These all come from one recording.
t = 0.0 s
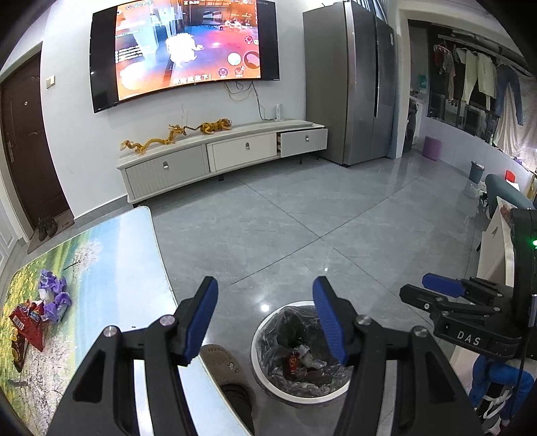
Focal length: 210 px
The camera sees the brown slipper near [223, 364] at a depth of 0.5 m.
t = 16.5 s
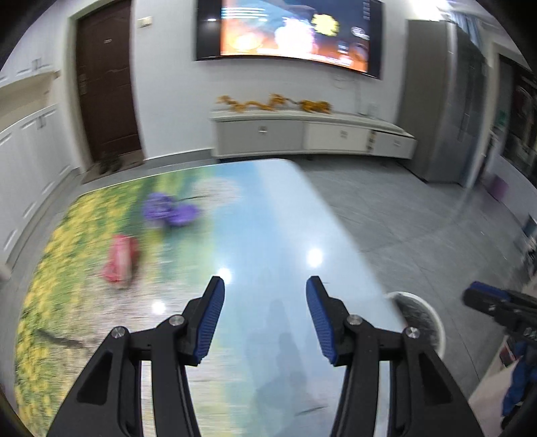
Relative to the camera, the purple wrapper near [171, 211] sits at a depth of 0.3 m.
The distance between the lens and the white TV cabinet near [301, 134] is 1.3 m.
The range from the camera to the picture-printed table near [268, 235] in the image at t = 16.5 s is 0.3 m.
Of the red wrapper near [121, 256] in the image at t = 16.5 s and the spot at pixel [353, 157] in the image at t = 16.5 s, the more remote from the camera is the spot at pixel [353, 157] in the image at t = 16.5 s.
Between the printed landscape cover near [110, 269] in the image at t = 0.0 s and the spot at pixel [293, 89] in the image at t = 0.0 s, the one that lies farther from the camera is the spot at pixel [293, 89] in the image at t = 0.0 s.
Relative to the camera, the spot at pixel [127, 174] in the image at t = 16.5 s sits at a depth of 1.4 m.
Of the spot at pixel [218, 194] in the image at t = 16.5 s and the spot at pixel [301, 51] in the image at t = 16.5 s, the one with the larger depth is the spot at pixel [301, 51] in the image at t = 16.5 s.
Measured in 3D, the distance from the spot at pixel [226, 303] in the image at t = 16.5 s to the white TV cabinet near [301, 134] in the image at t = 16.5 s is 1.4 m.
